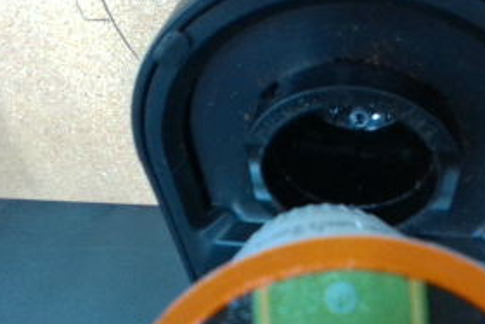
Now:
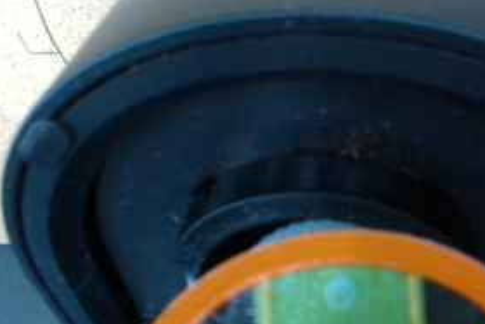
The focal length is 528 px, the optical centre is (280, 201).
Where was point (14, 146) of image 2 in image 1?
[150, 52]
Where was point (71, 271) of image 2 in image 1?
[171, 155]
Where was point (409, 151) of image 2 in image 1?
[413, 59]
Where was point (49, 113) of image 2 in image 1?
[179, 26]
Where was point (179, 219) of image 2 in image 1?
[249, 117]
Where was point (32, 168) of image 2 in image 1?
[159, 67]
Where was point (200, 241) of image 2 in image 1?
[266, 127]
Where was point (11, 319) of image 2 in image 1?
[60, 265]
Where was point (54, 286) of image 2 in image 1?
[157, 167]
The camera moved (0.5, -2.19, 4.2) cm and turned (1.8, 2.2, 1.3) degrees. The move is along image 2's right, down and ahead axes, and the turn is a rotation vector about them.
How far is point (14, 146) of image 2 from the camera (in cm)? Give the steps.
In image 1: (150, 52)
Lens distortion: small
Corrected for the turn = (150, 52) rotated by (-1.8, -2.2, -1.3) degrees = (126, 72)
Disparity in x = 126 - 14 = 112 px
Pixels from centre = 126 - 280 = -154 px
Depth = (focal length × move right - pixels from centre × move ahead) / disparity = (528 × 0.5 - (-154) × 4.2) / 112 = (264 - (-646.8)) / 112 = 910.8 / 112 = 8.1 cm
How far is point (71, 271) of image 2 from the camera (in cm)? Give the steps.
In image 1: (171, 155)
Lens distortion: small
Corrected for the turn = (171, 155) rotated by (-1.8, -2.2, -1.3) degrees = (149, 174)
Disparity in y = 174 - 271 = -97 px
Pixels from centre = 174 - 201 = -27 px
Depth = (focal length × move down - pixels from centre × move ahead) / disparity = (528 × (-2.19) - (-27) × 4.2) / (-97) = (-1156.32 - (-113.4)) / (-97) = -1042.92 / (-97) = 10.8 cm
